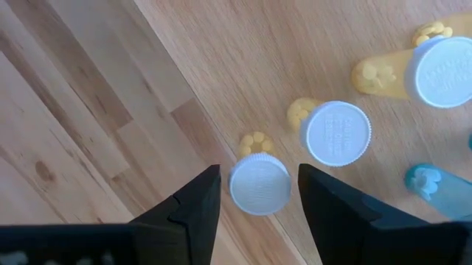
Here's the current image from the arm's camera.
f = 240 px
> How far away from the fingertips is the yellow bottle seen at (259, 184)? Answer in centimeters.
1.0
